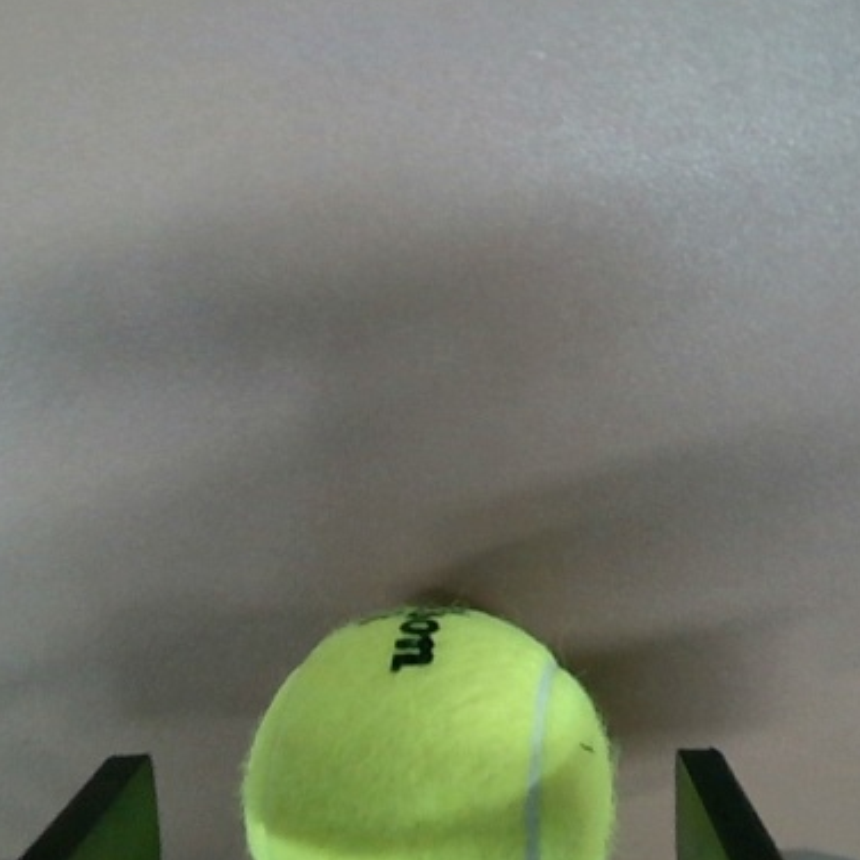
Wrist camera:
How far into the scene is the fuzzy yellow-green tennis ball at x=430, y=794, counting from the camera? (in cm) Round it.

14 cm.

